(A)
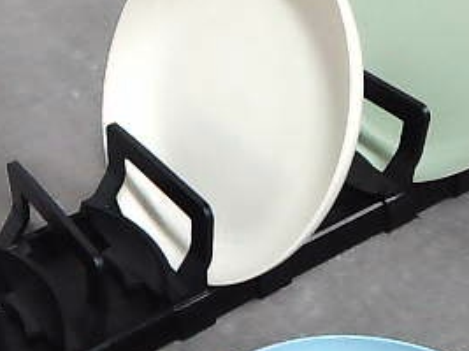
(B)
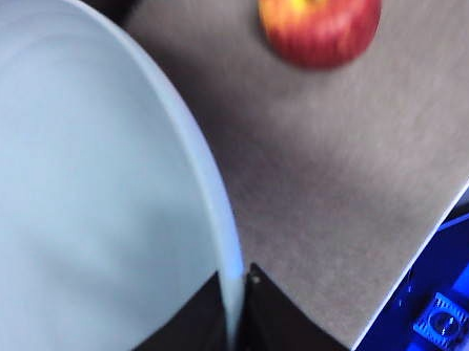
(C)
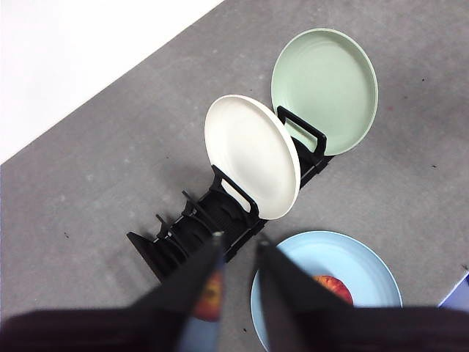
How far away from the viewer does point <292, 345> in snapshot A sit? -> That's 39.7 centimeters.
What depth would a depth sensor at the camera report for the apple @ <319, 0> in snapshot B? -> About 27.4 centimeters.
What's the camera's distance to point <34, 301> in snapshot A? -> Approximately 43.4 centimeters.
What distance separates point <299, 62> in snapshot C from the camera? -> I'd say 56.3 centimeters.
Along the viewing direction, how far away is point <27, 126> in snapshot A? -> That's 60.3 centimeters.
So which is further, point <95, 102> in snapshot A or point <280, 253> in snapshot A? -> My answer is point <95, 102> in snapshot A.
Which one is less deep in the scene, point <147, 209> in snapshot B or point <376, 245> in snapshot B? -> Point <147, 209> in snapshot B, it seems.
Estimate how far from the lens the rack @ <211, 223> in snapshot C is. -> It's roughly 56.0 centimeters from the lens.
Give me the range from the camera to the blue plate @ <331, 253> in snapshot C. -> Roughly 49.9 centimeters from the viewpoint.
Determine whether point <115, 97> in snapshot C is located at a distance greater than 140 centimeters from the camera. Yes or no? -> No.
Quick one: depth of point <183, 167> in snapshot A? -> 47.5 centimeters from the camera.
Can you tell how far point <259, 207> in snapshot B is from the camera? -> About 31.3 centimeters from the camera.
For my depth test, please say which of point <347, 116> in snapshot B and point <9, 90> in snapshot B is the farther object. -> Point <347, 116> in snapshot B, by depth.
